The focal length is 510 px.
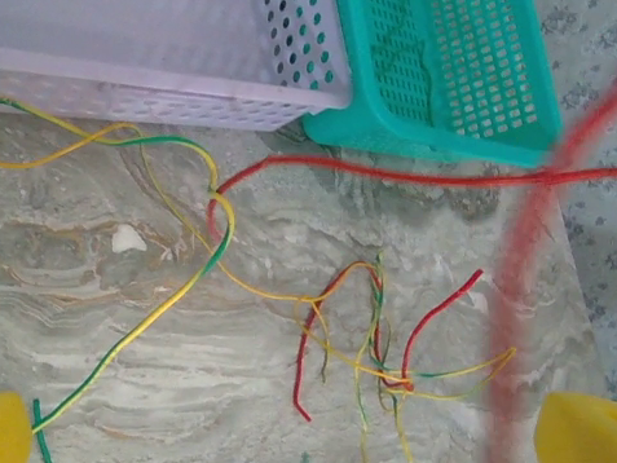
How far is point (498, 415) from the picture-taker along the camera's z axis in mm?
501

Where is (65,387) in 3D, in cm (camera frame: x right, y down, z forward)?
(-13.2, 8.5, 26.5)

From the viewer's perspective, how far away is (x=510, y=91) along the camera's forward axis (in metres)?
0.50

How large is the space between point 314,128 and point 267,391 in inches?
7.87

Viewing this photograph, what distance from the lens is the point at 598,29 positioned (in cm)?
70.6

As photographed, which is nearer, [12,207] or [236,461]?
[12,207]

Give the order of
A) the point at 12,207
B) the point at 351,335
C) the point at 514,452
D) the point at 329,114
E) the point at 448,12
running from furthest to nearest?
the point at 448,12 → the point at 514,452 → the point at 351,335 → the point at 329,114 → the point at 12,207

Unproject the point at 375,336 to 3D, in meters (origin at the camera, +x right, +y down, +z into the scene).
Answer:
(0.055, 0.086, 0.420)

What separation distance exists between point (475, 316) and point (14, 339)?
16.16 inches

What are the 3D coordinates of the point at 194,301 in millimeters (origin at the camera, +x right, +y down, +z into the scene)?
(-74, 46, 325)

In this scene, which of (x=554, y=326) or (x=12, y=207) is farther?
(x=554, y=326)

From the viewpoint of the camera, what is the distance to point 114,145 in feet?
1.03

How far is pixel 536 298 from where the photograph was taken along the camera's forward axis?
592 millimetres

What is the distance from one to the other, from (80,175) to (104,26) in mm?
105

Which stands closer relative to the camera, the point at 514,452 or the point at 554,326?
the point at 514,452

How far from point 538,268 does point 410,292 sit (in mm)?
234

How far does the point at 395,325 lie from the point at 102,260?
0.25 metres

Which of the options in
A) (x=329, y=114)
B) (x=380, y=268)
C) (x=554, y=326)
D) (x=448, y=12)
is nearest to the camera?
(x=329, y=114)

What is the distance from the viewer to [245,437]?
0.33m

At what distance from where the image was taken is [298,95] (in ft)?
1.01

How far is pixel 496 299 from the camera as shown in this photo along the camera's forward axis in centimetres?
54.1

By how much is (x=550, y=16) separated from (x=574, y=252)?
1.125 ft

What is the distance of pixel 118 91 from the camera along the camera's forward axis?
0.26 meters
